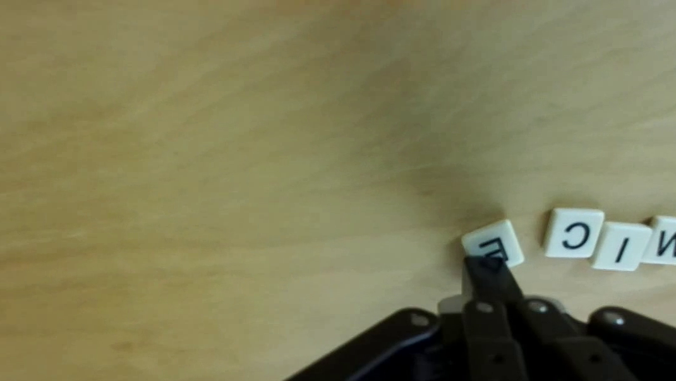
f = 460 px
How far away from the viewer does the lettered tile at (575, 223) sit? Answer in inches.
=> 6.5
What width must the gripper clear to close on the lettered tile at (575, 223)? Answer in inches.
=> 0.7
